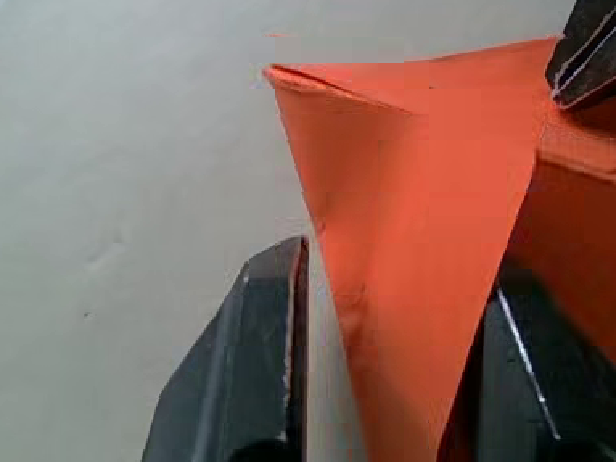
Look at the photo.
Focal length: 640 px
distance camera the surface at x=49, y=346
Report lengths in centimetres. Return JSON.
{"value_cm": 12.2}
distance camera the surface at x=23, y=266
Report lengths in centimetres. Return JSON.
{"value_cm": 13.3}
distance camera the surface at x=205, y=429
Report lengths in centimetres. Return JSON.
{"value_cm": 6.2}
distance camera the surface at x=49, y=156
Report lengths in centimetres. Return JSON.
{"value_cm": 14.5}
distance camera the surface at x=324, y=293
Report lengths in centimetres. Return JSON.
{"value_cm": 10.9}
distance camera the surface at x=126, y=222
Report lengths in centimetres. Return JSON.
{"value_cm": 13.1}
